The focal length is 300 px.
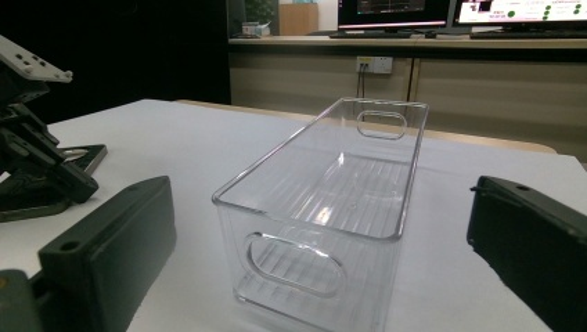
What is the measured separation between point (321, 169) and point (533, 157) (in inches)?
10.61

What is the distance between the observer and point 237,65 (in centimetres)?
179.1

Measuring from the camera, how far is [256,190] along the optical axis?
206 mm

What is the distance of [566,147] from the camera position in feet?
4.121

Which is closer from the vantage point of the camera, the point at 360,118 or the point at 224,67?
the point at 360,118

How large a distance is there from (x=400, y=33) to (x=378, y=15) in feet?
0.607

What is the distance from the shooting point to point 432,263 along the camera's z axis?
21.4 cm

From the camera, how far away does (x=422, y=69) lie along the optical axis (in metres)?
1.376

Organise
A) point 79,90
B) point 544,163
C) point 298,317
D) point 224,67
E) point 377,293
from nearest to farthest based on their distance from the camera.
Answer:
1. point 377,293
2. point 298,317
3. point 544,163
4. point 79,90
5. point 224,67

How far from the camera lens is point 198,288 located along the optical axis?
20.2cm

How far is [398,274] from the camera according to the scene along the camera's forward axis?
206 millimetres

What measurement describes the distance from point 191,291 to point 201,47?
4.682 feet

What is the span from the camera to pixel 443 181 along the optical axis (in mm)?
319

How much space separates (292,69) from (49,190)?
57.74 inches

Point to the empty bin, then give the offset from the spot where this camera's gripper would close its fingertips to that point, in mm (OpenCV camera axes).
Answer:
(326, 208), offset (23, 31, 169)

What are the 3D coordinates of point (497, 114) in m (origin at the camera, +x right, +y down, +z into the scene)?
(0.910, -0.232, 1.320)

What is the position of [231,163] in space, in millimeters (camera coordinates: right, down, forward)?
(-75, -3, 376)

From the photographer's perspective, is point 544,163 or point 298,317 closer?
point 298,317
